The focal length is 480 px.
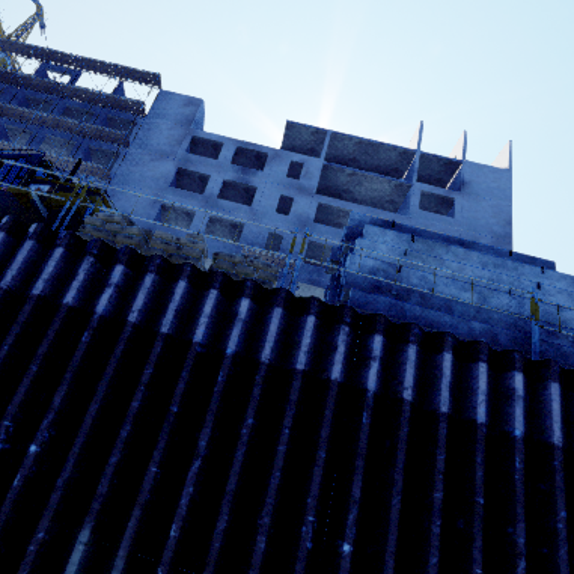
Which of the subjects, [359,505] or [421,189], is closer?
[359,505]

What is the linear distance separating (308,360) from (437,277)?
3225mm

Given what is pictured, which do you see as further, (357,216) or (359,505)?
(357,216)

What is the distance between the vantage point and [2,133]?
132ft

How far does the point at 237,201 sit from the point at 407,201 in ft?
47.6

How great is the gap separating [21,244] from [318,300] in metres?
4.71

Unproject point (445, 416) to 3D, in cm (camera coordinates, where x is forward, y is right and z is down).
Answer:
(677, 208, 175)

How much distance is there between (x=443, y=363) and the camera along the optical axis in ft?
23.5

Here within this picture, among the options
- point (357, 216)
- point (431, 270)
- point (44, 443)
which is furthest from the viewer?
point (357, 216)

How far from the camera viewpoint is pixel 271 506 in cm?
578

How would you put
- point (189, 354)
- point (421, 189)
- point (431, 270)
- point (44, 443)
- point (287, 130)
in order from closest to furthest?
point (44, 443), point (189, 354), point (431, 270), point (421, 189), point (287, 130)

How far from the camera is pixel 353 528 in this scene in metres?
5.83

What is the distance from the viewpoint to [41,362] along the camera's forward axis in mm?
6183

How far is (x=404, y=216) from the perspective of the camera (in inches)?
1606

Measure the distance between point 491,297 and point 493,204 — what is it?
37285mm

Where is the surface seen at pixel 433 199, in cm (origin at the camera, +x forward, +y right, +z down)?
(4391, 1223, -743)

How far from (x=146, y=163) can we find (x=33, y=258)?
115 ft

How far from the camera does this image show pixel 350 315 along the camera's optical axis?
7340mm

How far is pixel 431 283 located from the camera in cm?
874

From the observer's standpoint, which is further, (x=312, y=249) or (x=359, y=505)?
(x=312, y=249)

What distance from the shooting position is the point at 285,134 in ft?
151

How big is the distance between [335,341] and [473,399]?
2024 mm

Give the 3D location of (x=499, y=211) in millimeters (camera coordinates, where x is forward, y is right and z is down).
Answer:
(42564, 17055, -6082)
